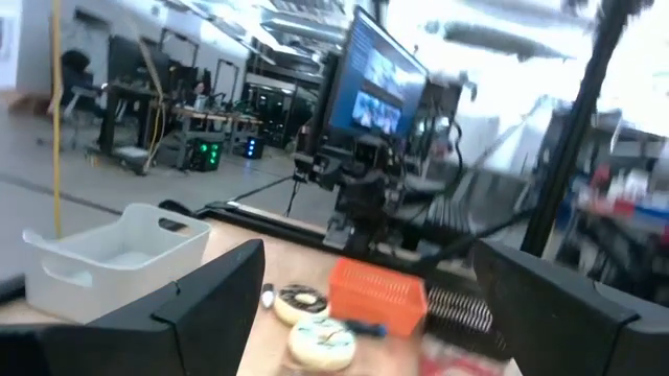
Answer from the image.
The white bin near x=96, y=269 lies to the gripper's left.
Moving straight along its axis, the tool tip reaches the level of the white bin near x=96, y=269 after 20.5 centimeters.
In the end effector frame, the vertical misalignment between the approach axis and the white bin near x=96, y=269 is 14.2 centimeters down.
